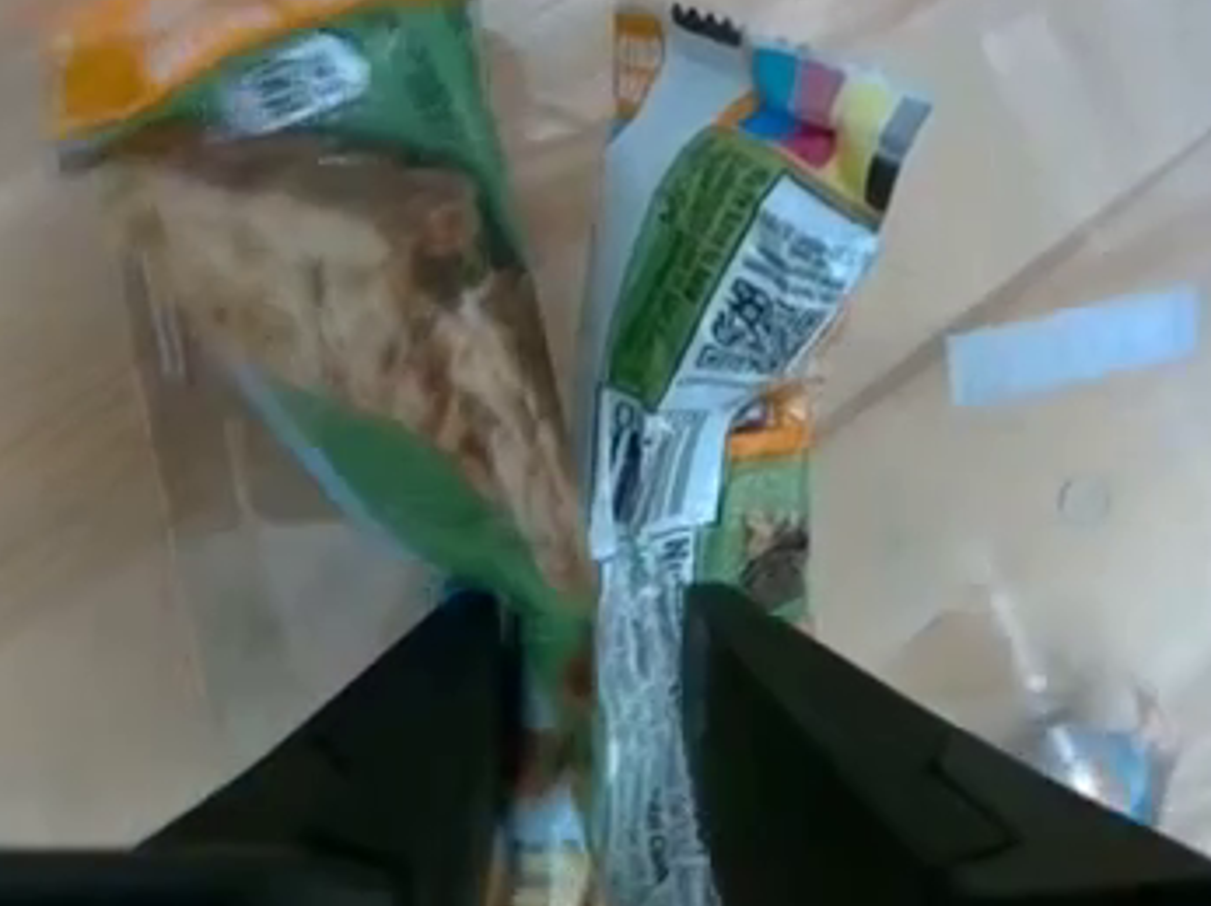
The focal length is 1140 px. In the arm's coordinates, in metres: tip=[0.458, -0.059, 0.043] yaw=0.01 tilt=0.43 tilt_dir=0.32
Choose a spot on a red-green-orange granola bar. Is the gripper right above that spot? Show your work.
Red-green-orange granola bar: pixel (715, 383)
Where the gripper would land: (599, 642)
Gap right in the picture ≈ 0.008 m
Gap up in the picture ≈ 0.025 m
Picture right, in the arm's axes = (cos(yaw), sin(yaw)) = (cos(0.01), sin(0.01)) = (1.000, 0.010)
Picture up, in the arm's axes = (-sin(yaw), cos(yaw)) = (-0.010, 1.000)
Move = gap right × picture right + gap up × picture up = 0.008 × (1.000, 0.010) + 0.025 × (-0.010, 1.000) = (0.008, 0.025) m
New position = tip + move = (0.458, -0.059) + (0.008, 0.025) = (0.466, -0.034) m
Distance to move = √(0.008² + 0.025²) = 0.026 m
Lined up (within 0.02 m)? 0.026 ≥ 0.02, so no
